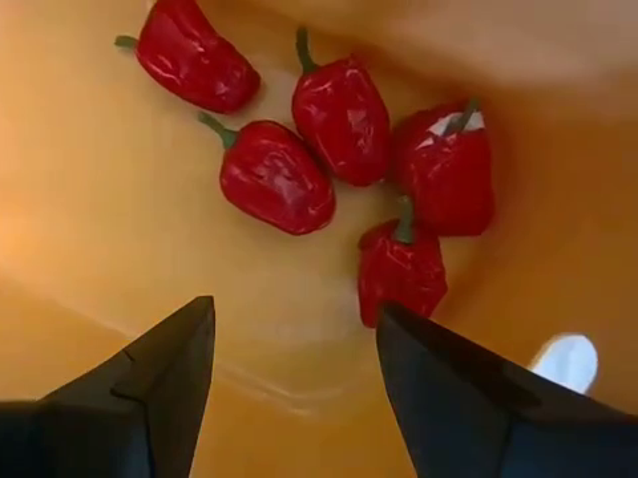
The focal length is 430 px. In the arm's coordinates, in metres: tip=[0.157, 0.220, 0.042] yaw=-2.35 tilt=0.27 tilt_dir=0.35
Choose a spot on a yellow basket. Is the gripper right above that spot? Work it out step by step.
Yellow basket: pixel (32, 199)
Where the gripper would land: (318, 266)
Error right in the image ≈ -0.108 m
Error up in the image ≈ 0.020 m
Image right, in the arm's axes = (cos(yaw), sin(yaw)) = (cos(-2.35), sin(-2.35)) = (-0.703, -0.711)
Image up, in the arm's axes = (-sin(yaw), cos(yaw)) = (0.711, -0.703)
Move = error right × image right + error up × image up = -0.108 × (-0.703, -0.711) + 0.020 × (0.711, -0.703) = (0.090, 0.063) m
New position = tip + move = (0.157, 0.220) + (0.090, 0.063) = (0.247, 0.283) m
Distance to move = √(0.090² + 0.063²) = 0.110 m
Lined up (within 0.02 m)? 0.110 ≥ 0.02, so no
